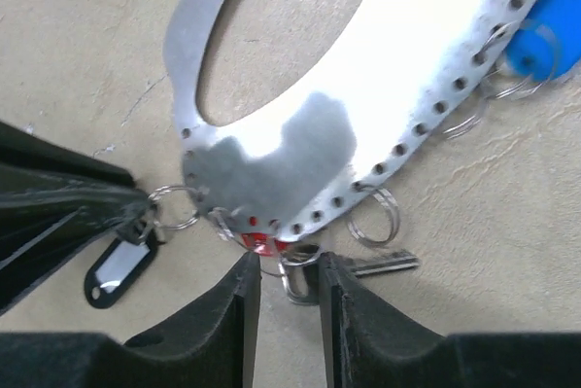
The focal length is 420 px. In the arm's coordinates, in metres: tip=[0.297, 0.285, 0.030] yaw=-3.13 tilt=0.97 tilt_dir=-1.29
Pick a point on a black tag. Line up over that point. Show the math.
Black tag: at (120, 264)
Spot straight below the gripper: (305, 256)
Offset right in the picture: about -0.089 m
Offset up in the picture: about -0.006 m
Picture right, in the arm's axes = (cos(yaw), sin(yaw)) = (cos(-3.13), sin(-3.13)) = (-1.000, -0.012)
Picture up, in the arm's axes = (-sin(yaw), cos(yaw)) = (0.012, -1.000)
Move = offset right * picture right + offset up * picture up = -0.089 * (-1.000, -0.012) + (-0.006) * (0.012, -1.000) = (0.089, 0.007) m
Goal = tip + move = (0.297, 0.285) + (0.089, 0.007) = (0.386, 0.292) m
Distance to move = sqrt(0.089^2 + 0.007^2) = 0.089 m
Already lined up (within 0.02 m)? 0.089 >= 0.02, so no
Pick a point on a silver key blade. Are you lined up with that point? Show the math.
Silver key blade: at (374, 263)
Spot straight below the gripper: (305, 256)
Offset right in the picture: about 0.026 m
Offset up in the picture: about -0.001 m
Picture right, in the arm's axes = (cos(yaw), sin(yaw)) = (cos(-3.13), sin(-3.13)) = (-1.000, -0.012)
Picture up, in the arm's axes = (-sin(yaw), cos(yaw)) = (0.012, -1.000)
Move = offset right * picture right + offset up * picture up = 0.026 * (-1.000, -0.012) + (-0.001) * (0.012, -1.000) = (-0.026, 0.001) m
Goal = tip + move = (0.297, 0.285) + (-0.026, 0.001) = (0.271, 0.286) m
Distance to move = sqrt((-0.026)^2 + 0.001^2) = 0.026 m
Lined up (within 0.02 m)? 0.026 >= 0.02, so no
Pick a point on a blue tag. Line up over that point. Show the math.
Blue tag: at (576, 16)
Spot straight below the gripper: (305, 256)
Offset right in the picture: about 0.090 m
Offset up in the picture: about 0.075 m
Picture right, in the arm's axes = (cos(yaw), sin(yaw)) = (cos(-3.13), sin(-3.13)) = (-1.000, -0.012)
Picture up, in the arm's axes = (-sin(yaw), cos(yaw)) = (0.012, -1.000)
Move = offset right * picture right + offset up * picture up = 0.090 * (-1.000, -0.012) + 0.075 * (0.012, -1.000) = (-0.089, -0.076) m
Goal = tip + move = (0.297, 0.285) + (-0.089, -0.076) = (0.208, 0.209) m
Distance to move = sqrt((-0.089)^2 + (-0.076)^2) = 0.117 m
Already lined up (within 0.02 m)? 0.117 >= 0.02, so no
